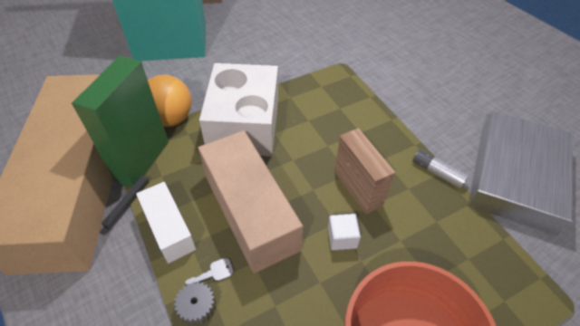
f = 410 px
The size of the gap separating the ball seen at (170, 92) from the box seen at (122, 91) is 0.5 centimeters.
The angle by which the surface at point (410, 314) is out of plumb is 90 deg.
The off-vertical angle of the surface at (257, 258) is 0 deg.
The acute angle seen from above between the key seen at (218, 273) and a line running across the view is 23 deg.
